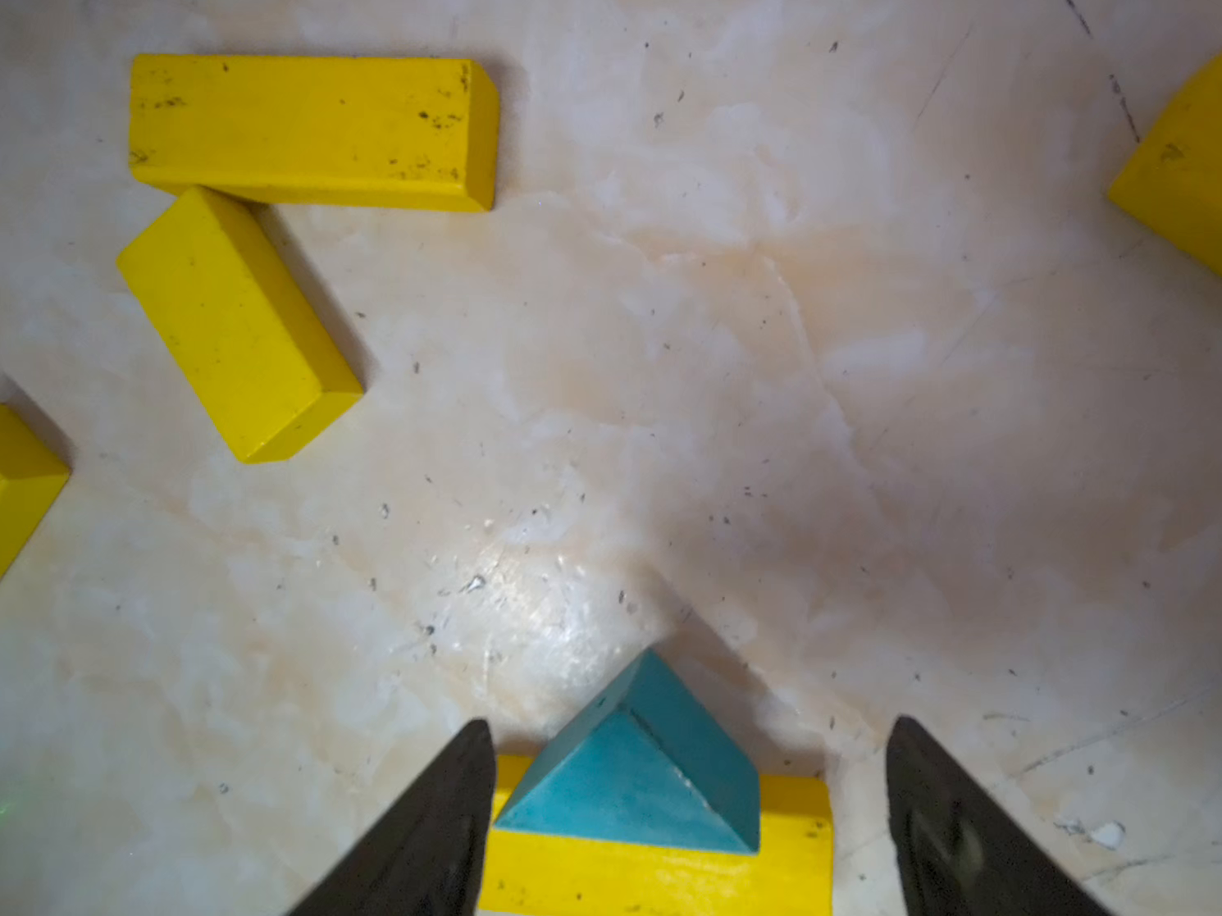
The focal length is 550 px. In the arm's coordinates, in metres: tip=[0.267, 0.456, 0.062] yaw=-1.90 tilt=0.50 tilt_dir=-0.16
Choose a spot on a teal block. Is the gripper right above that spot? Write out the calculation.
Teal block: at (643, 775)
Spot straight below the gripper: (702, 659)
Offset right in the picture ≈ -0.012 m
Offset up in the picture ≈ -0.016 m
Picture right, in the arm's axes = (cos(yaw), sin(yaw)) = (cos(-1.90), sin(-1.90)) = (-0.323, -0.946)
Picture up, in the arm's axes = (-sin(yaw), cos(yaw)) = (0.946, -0.323)
Move = offset right × picture right + offset up × picture up = -0.012 × (-0.323, -0.946) + (-0.016) × (0.946, -0.323) = (-0.011, 0.017) m
Target = tip + move = (0.267, 0.456) + (-0.011, 0.017) = (0.256, 0.473) m
Distance to move = √((-0.011)² + 0.017²) = 0.02025 m
Lined up (within 0.02 m)? 0.02025 ≥ 0.02, so no
